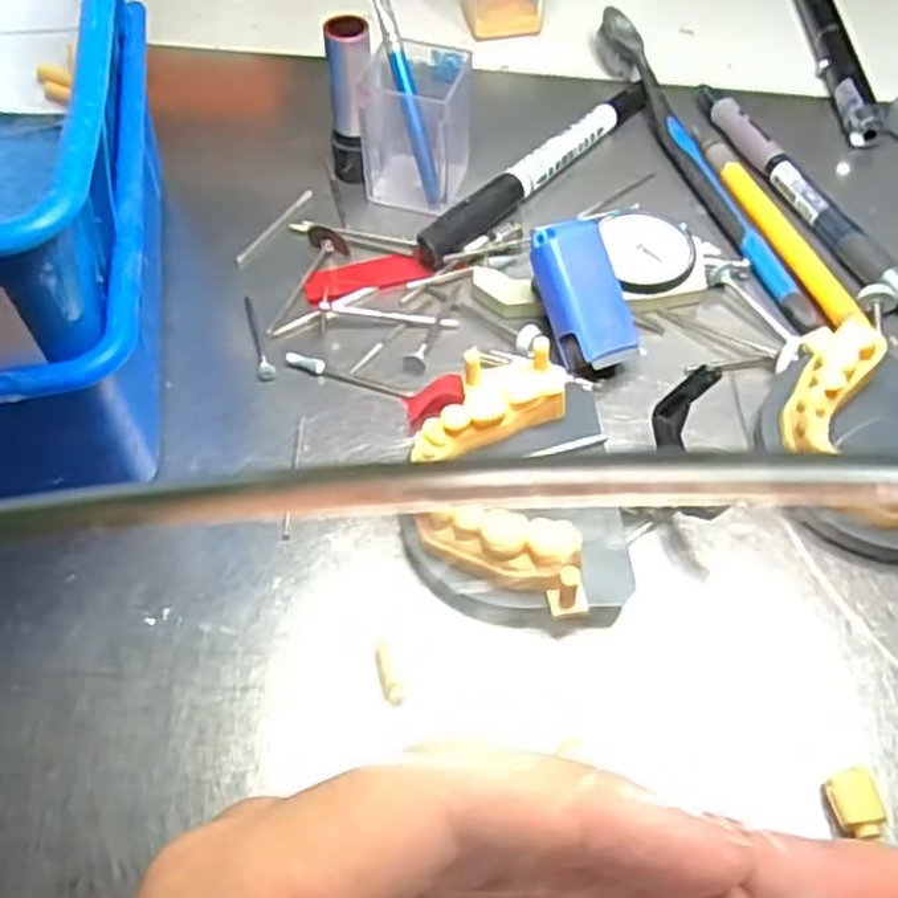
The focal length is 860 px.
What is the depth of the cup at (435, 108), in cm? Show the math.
Edge pixels: (416, 41), (411, 211)
Real size across the view ≈ 6.3 cm
Apparent size = √((416 - 411)² + (211 - 41)²) = 170 px
Distance = focal length × real size / apparent size = 860 × 6.3 / 170 = 31.9 cm
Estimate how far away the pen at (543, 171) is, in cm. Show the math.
Edge pixels: (417, 256), (645, 97)
Real size across the view ≈ 10.7 cm
Apparent size = √((645 - 417)² + (256 - 97)²) = 278 px
Distance = focal length × real size / apparent size = 860 × 10.7 / 278 = 33.1 cm
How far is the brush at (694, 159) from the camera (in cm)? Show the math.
Edge pixels: (602, 13), (804, 332)
Real size across the view ≈ 14.6 cm
Apparent size = √((804 - 602)² + (332 - 13)²) = 378 px
Distance = focal length × real size / apparent size = 860 × 14.6 / 378 = 33.2 cm
